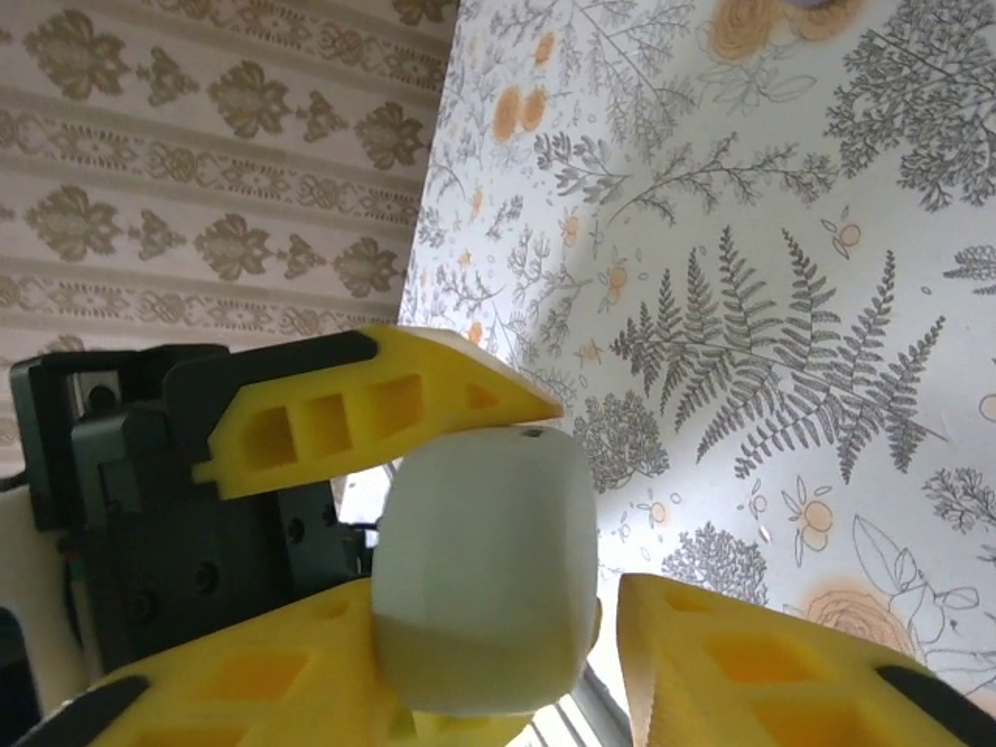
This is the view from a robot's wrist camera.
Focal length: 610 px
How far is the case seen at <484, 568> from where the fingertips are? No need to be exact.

0.02m

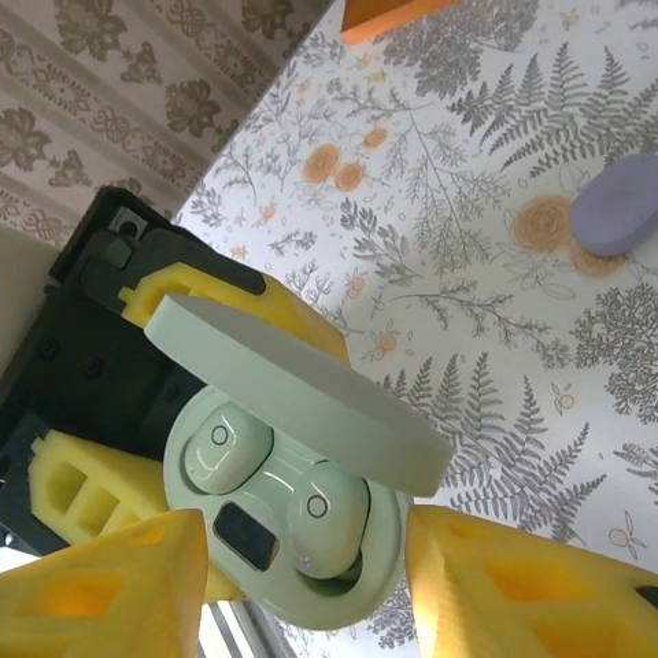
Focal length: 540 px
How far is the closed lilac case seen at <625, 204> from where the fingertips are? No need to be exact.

0.29m

